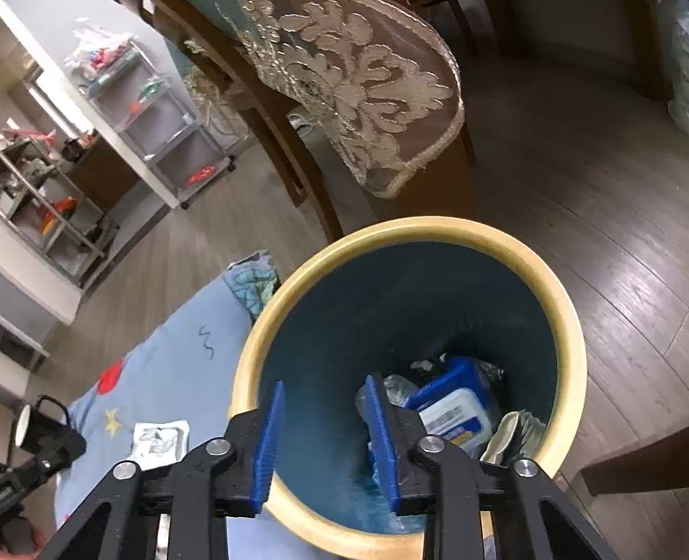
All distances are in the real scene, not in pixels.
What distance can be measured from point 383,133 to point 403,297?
0.538 ft

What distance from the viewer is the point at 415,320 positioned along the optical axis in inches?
13.65

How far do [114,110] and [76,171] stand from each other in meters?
2.228

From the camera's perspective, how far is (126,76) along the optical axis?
100.9 centimetres

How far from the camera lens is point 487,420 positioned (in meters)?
0.280

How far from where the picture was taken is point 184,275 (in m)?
1.009

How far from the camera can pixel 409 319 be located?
1.137 ft

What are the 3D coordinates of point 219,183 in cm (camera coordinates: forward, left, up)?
(142.5, 60.3, 48.3)

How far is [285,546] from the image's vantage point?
16.7 centimetres

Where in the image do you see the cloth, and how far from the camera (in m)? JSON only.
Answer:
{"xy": [181, 359], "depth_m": 0.346}

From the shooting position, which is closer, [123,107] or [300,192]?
[300,192]

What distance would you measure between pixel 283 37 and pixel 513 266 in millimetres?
236

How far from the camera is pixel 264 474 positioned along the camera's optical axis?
0.234 ft

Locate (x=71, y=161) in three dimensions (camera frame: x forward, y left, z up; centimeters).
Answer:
(230.8, 288.8, 138.5)

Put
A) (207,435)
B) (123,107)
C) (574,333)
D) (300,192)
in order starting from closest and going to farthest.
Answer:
(574,333), (207,435), (300,192), (123,107)

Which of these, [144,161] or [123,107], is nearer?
[123,107]

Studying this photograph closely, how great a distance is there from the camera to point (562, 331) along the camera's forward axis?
0.162 m

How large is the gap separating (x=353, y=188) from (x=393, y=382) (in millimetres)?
615

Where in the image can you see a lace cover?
[368, 90]
